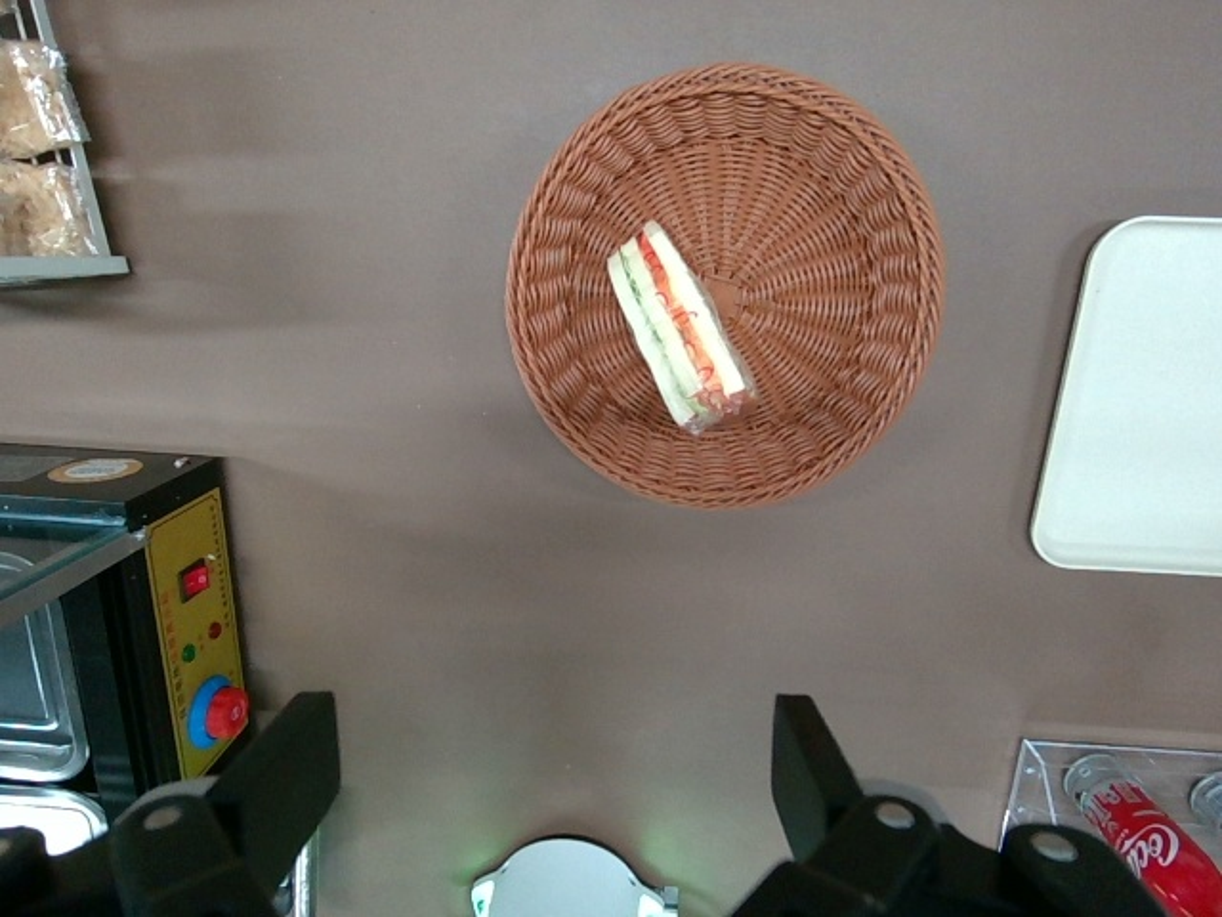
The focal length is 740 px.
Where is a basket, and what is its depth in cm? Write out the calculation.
Position in the image: (821, 211)
Edge pixels: (624, 486), (824, 87)
Span in the image = √((824 − 624)² + (486 − 87)²) = 446 px
Actual span ≈ 29.2 cm
Depth = focal length × actual span ÷ span in the image = 740 × 29.2 ÷ 446 = 48.4 cm
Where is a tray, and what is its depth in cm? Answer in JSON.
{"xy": [1148, 402], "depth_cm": 55.3}
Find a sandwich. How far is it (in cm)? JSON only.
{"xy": [676, 329], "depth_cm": 46.9}
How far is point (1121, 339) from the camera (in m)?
0.541
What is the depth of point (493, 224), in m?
0.552
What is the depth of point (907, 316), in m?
0.503
